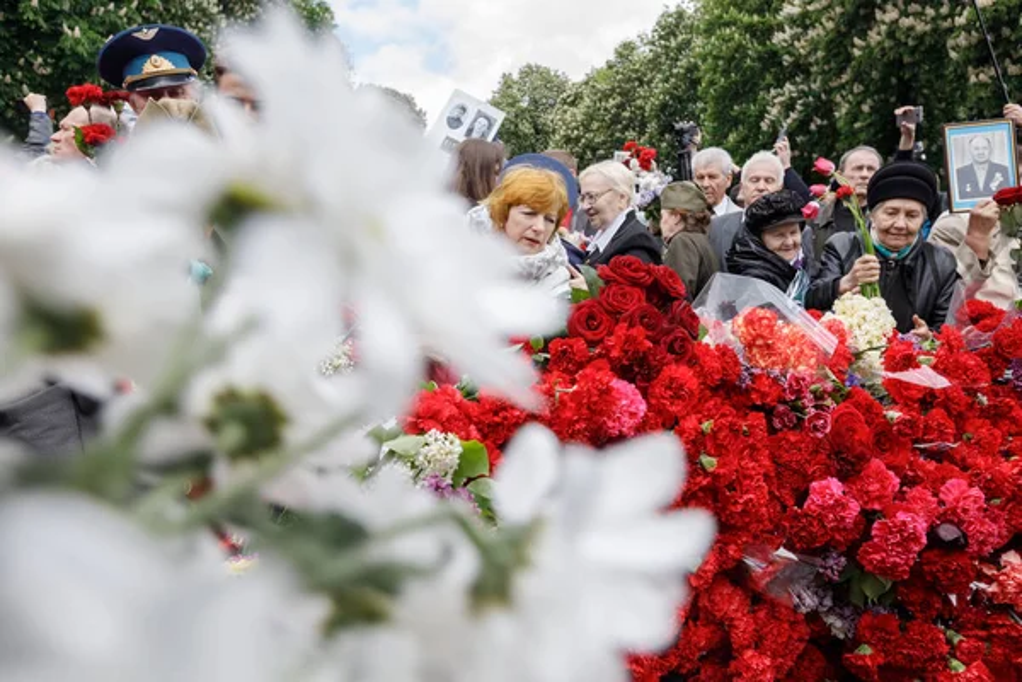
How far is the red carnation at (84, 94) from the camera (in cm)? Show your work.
Edge pixels: (66, 98), (103, 91)
Actual size ~ 14.8 cm
Apparent size = sqrt((103 - 66)**2 + (98 - 91)**2) = 38 px
Focal length ~ 1000 px
Depth = focal length * actual size / apparent size = 1000 * 14.8 / 38 = 389.5 cm
